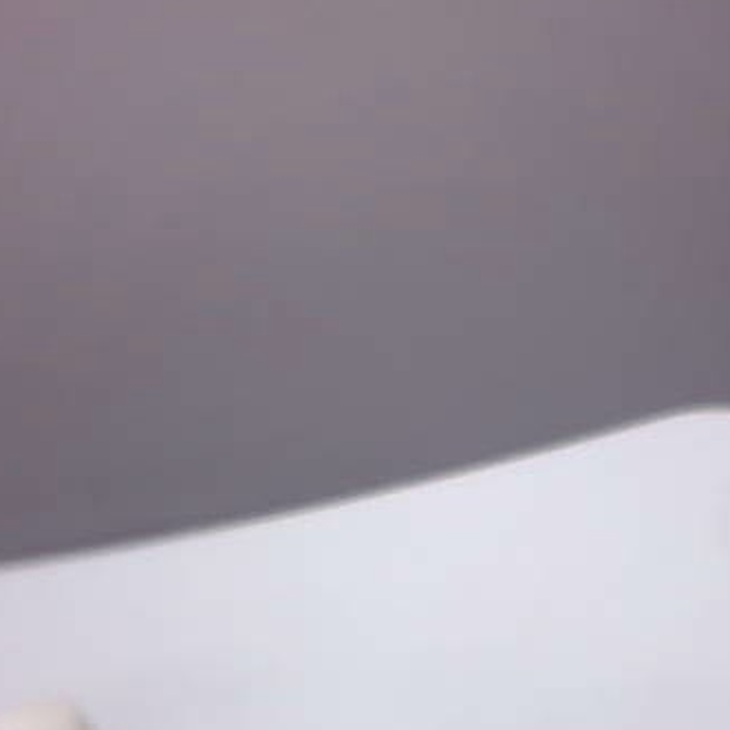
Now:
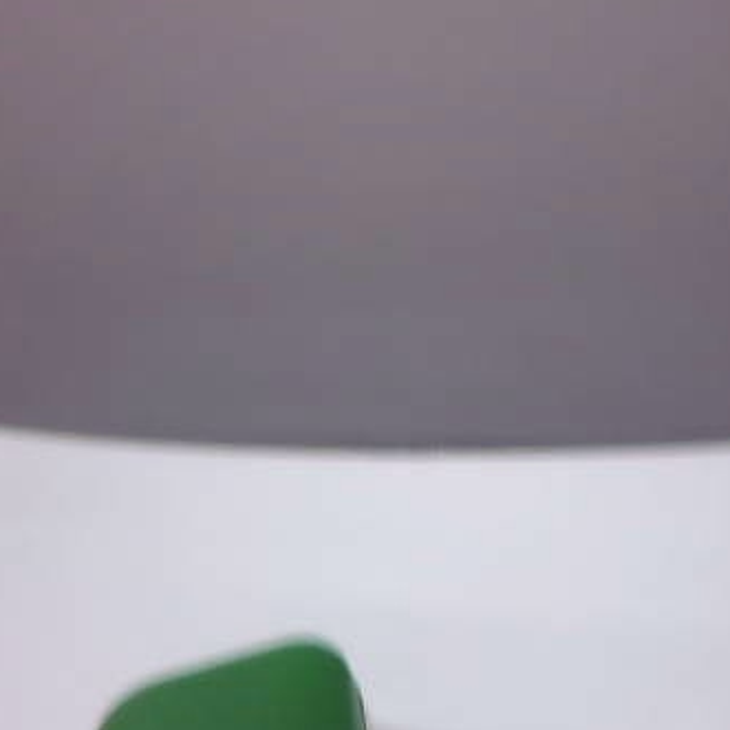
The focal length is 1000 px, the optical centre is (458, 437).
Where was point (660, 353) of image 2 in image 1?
[443, 392]
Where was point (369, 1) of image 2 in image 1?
[88, 102]
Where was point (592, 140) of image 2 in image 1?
[333, 203]
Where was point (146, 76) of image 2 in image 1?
out of view
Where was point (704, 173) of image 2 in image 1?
[443, 218]
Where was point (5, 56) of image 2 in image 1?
out of view
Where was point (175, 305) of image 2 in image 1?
out of view
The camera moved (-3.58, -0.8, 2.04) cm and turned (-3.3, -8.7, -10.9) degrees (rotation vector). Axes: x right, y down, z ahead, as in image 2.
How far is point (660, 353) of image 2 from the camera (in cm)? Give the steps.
Same point in image 1: (443, 392)
Lens distortion: small
Without the rotation = (443, 392) rotated by (3.3, 8.7, 10.9) degrees = (610, 346)
Parallax in x = 610 − 660 = -50 px
Pixels from centre = 610 − 458 = 152 px
Depth = (focal length × move right − pixels from centre × move ahead) / parallax = (1000 × (-3.58) − 152 × 2.04) / (-50) = (-3580 − 310.08) / (-50) = -3890.08 / (-50) = 77.8 cm
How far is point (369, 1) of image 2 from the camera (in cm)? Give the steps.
Same point in image 1: (88, 102)
Lens distortion: small
Without the rotation = (88, 102) rotated by (3.3, 8.7, 10.9) degrees = (319, 2)
Parallax in x = 319 − 369 = -50 px
Pixels from centre = 319 − 458 = -139 px
Depth = (focal length × move right − pixels from centre × move ahead) / parallax = (1000 × (-3.58) − (-139) × 2.04) / (-50) = (-3580 − (-283.56)) / (-50) = -3296.44 / (-50) = 65.9 cm
